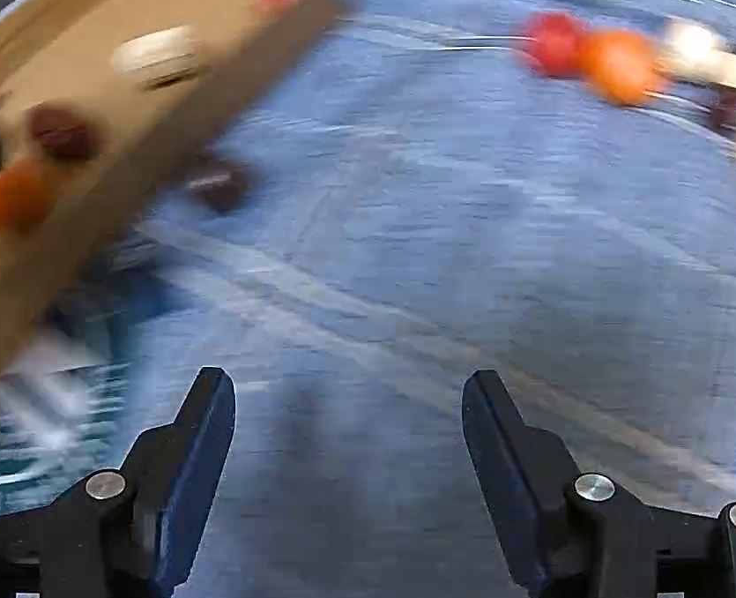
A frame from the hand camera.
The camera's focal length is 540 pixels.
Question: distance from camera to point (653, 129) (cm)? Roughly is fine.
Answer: The camera is separated from point (653, 129) by 20 centimetres.

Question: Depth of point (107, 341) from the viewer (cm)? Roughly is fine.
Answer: The z-distance from the camera to point (107, 341) is 18 centimetres.

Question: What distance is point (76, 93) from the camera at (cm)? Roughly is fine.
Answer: In camera coordinates, point (76, 93) has a depth of 26 centimetres.

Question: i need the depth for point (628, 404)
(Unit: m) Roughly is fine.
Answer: The depth of point (628, 404) is 0.15 metres.

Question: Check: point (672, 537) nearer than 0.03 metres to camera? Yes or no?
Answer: No

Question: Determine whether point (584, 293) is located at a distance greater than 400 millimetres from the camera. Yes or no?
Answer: No

